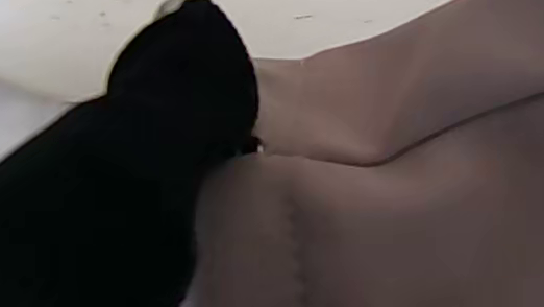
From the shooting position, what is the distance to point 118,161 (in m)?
0.072

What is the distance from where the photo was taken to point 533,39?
0.302ft

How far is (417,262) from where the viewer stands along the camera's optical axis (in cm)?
8.8

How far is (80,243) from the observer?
0.066 m

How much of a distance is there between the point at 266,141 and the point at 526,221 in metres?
0.046

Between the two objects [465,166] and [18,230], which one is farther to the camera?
[465,166]

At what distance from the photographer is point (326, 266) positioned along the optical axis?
0.285ft

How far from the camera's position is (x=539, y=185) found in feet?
0.296

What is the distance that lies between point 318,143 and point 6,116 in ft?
2.969

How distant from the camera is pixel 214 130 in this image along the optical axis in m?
0.082

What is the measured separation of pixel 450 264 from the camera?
88 mm

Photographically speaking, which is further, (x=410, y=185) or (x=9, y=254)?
(x=410, y=185)

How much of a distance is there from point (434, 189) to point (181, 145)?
0.133 feet

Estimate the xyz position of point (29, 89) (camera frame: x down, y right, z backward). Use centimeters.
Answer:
(-9.9, -35.9, -93.2)

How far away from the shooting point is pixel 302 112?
0.334 feet

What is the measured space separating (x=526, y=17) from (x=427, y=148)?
0.029 meters

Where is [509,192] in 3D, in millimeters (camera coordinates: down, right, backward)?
(7, 40, -90)

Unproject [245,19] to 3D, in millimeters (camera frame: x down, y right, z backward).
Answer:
(-101, -18, -435)

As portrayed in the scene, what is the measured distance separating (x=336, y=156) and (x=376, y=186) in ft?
0.033

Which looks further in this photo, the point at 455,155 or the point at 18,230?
the point at 455,155
